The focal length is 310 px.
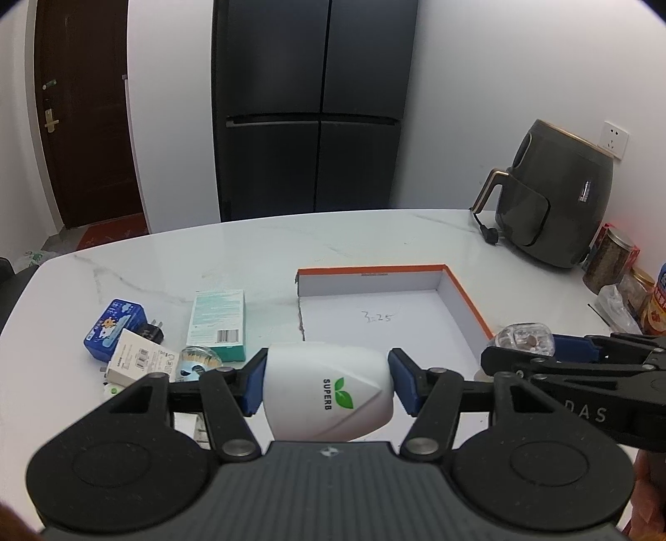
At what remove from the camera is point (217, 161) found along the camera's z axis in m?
1.183

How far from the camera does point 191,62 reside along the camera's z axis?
85.6 cm

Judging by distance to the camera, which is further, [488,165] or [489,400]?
[488,165]

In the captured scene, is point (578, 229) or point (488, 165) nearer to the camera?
point (578, 229)

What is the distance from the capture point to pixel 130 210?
1922 mm

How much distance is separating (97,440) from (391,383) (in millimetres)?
111

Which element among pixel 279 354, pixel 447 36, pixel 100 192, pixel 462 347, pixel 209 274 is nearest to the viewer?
pixel 279 354

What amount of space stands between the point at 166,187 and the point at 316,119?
0.704 m

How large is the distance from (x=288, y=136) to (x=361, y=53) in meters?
0.494

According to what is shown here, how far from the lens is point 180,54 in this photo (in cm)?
81.5

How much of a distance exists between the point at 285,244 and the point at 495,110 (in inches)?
34.85

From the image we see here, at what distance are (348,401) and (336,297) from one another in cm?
33.5

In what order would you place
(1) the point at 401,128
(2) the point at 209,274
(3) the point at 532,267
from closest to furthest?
(2) the point at 209,274 < (3) the point at 532,267 < (1) the point at 401,128

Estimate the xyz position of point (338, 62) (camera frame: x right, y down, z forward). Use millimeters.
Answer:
(24, -933, 1059)

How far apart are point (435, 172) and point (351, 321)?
1090mm

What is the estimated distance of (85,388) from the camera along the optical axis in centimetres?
28.5

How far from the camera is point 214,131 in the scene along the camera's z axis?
109.4 centimetres

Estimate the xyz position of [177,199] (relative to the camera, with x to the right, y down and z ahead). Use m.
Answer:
(-0.675, -0.372, 1.198)

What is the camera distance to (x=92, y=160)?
1.560m

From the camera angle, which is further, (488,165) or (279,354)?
(488,165)

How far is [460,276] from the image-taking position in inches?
20.66

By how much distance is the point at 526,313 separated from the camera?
46.4 cm

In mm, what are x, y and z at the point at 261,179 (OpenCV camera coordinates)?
(-318, -469, 1304)
